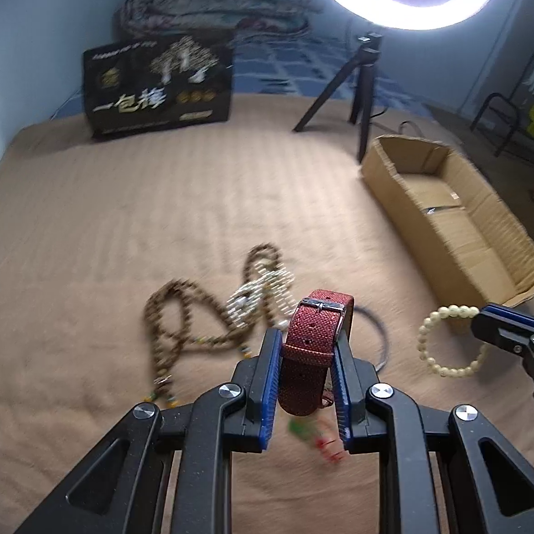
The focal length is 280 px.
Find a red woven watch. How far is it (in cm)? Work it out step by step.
Location: (313, 343)
Edge pixels: (282, 345), (332, 357)
Span in pixels = √((332 − 282)² + (357 − 345)²) = 51 px
Physical span ≈ 2.0 cm
Depth = focal length × physical span / span in pixels = 280 × 2.0 / 51 = 11.0 cm
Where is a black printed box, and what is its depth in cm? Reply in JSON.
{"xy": [156, 87], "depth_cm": 30.6}
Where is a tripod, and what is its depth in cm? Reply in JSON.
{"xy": [367, 86], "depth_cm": 33.5}
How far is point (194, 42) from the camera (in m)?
0.28
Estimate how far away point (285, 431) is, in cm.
18.7
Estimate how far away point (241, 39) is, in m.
0.77
